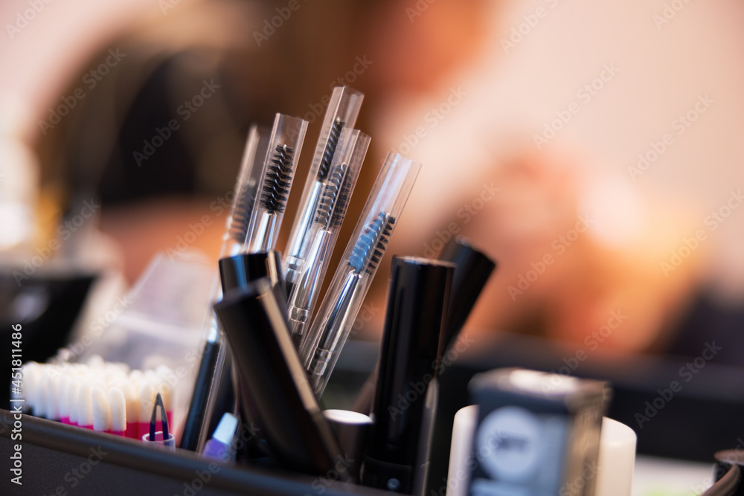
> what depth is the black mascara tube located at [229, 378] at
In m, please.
0.270 m
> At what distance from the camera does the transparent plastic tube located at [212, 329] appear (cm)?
28.6 cm
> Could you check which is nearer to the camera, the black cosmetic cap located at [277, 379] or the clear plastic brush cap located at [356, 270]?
The black cosmetic cap
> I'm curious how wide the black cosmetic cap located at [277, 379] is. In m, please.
0.017 m
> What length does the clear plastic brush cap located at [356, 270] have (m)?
0.087 m
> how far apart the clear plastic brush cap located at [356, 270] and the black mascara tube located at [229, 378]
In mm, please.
58 mm
